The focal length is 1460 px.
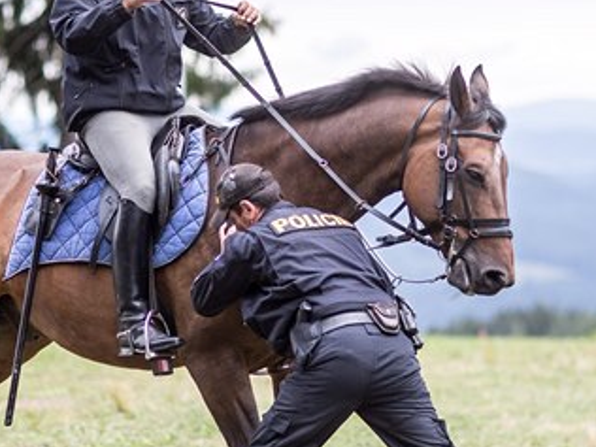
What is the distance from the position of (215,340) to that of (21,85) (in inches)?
941

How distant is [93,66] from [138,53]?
0.77 ft

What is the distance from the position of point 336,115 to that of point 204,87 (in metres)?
22.8

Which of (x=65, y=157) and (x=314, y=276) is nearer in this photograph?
(x=314, y=276)

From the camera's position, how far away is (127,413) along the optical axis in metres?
13.0

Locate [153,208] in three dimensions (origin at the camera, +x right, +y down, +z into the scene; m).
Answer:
(-0.67, -0.07, 6.78)

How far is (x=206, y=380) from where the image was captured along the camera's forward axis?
654 cm

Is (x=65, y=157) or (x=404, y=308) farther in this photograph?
(x=65, y=157)

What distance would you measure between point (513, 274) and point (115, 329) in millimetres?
1960

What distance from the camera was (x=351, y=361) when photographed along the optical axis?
19.0 ft

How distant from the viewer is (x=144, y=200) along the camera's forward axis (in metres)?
6.73

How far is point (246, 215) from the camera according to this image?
623cm

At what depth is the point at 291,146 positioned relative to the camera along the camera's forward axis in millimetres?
6837

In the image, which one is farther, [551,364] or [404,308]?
[551,364]

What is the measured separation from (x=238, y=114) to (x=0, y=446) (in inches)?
186

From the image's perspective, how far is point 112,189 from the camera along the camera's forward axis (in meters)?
7.04

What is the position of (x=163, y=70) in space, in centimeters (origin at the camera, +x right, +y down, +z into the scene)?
(-66, -75, 715)

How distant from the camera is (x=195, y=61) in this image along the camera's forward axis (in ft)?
95.4

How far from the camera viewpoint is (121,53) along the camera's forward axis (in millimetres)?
7013

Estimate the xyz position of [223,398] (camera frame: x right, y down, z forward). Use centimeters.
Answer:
(-33, 77, 648)

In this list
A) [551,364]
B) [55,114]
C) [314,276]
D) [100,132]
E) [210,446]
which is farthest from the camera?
[55,114]

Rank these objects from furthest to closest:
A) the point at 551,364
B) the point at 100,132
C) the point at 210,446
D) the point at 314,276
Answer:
the point at 551,364, the point at 210,446, the point at 100,132, the point at 314,276

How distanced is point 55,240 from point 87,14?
4.10ft
